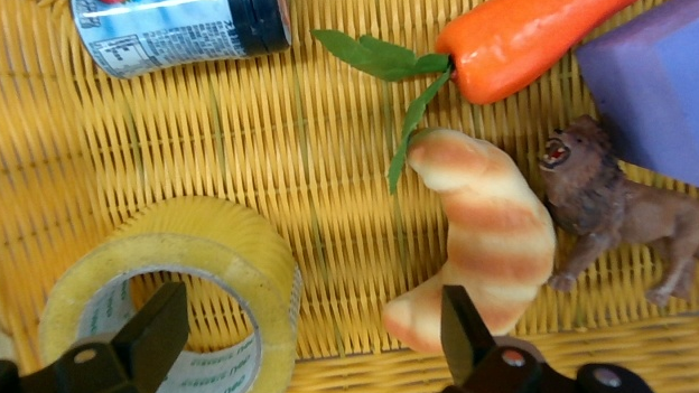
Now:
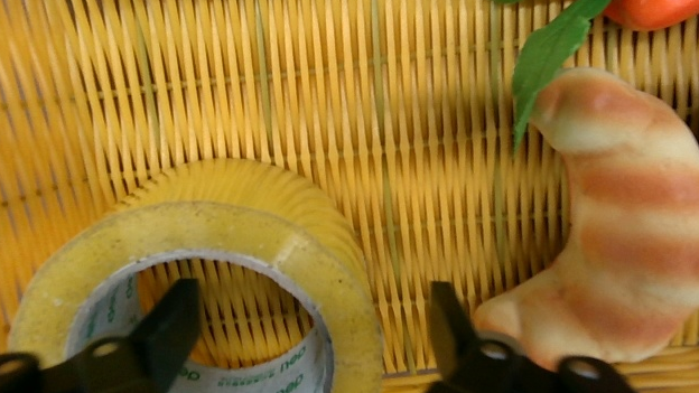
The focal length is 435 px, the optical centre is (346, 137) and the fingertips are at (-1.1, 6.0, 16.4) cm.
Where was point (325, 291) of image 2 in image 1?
[251, 292]
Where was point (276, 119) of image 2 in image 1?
[228, 165]
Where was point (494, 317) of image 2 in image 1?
[393, 312]
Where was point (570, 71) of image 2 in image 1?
[433, 131]
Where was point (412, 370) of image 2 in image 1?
[342, 354]
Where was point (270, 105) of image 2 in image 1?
[224, 156]
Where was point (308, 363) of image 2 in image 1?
[254, 347]
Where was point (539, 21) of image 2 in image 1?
[419, 91]
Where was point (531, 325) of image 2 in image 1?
[416, 317]
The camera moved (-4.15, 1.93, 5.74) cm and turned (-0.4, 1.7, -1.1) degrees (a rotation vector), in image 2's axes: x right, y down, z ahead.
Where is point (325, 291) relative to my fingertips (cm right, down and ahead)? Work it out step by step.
In image 1: (251, 292)
Lens distortion: small
With the camera's turn undone = (251, 292) rotated by (0.4, -1.7, 1.1) degrees = (235, 288)
Shift in x = 235 - 325 = -90 px
Pixels from centre = 235 - 346 = -111 px
Depth = (focal length × move right - pixels from centre × move ahead) / shift = (435 × (-4.15) - (-111) × 5.74) / (-90) = (-1805.25 - (-637.14)) / (-90) = -1168.11 / (-90) = 13.0 cm
Right of the camera = (x - centre x) × depth / focal length = (325 - 346) × 13.0 / 435 = -0.6 cm
Down from the camera = (y - centre y) × depth / focal length = (291 - 137) × 13.0 / 435 = 4.6 cm
Offset = (right, down, depth) - fingertips = (-0.6, 4.6, 13.0) - (-1.1, 6.0, 16.4) = (0.5, -1.4, -3.4) cm
Between the fingers? maybe
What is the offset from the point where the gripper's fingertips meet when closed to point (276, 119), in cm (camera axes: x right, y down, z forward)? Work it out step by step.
In image 1: (228, 165)
Lens distortion: small
With the camera's turn undone = (228, 165) rotated by (0.4, -1.7, 1.1) degrees = (214, 160)
Shift in x = 214 - 276 = -62 px
Pixels from centre = 214 - 346 = -132 px
Depth = (focal length × move right - pixels from centre × move ahead) / shift = (435 × (-4.15) - (-132) × 5.74) / (-62) = (-1805.25 - (-757.68)) / (-62) = -1047.57 / (-62) = 16.9 cm
Right of the camera = (x - centre x) × depth / focal length = (276 - 346) × 16.9 / 435 = -2.7 cm
Down from the camera = (y - centre y) × depth / focal length = (119 - 137) × 16.9 / 435 = -0.7 cm
Offset = (right, down, depth) - fingertips = (-2.7, -0.7, 16.9) - (-1.1, 6.0, 16.4) = (-1.6, -6.7, 0.5) cm
Between the fingers? no
